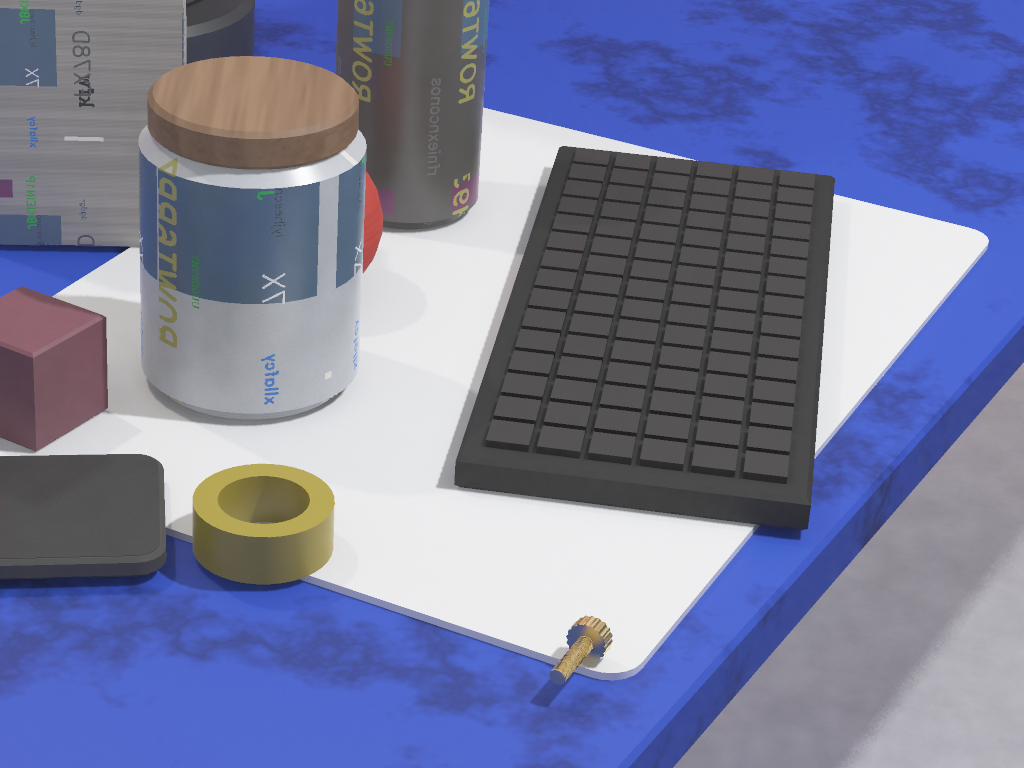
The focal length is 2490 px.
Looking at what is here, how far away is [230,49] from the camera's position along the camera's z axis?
125.1cm

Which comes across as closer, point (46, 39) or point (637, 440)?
point (637, 440)

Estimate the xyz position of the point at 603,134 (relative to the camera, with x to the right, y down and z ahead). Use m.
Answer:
(0.045, -0.123, 1.229)

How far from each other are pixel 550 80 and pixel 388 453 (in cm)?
40.3

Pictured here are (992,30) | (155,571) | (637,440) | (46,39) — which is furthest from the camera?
(992,30)

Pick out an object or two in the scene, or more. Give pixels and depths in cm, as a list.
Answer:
- jar (251, 236): 90.9 cm
- block (49, 367): 91.1 cm

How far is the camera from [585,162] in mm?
1147

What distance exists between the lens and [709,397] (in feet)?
3.130

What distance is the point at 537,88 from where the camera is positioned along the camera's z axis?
50.31 inches

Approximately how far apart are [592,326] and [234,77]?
176 millimetres

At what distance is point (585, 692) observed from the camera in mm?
813

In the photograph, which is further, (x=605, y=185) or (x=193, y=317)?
(x=605, y=185)

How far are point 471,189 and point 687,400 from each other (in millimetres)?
208

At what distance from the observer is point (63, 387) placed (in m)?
0.922

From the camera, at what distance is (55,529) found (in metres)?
0.860

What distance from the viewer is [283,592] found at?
0.854 m

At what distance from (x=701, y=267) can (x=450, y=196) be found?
122 mm

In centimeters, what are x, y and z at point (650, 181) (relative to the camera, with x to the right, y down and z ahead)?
(6.3, -9.3, 114.0)
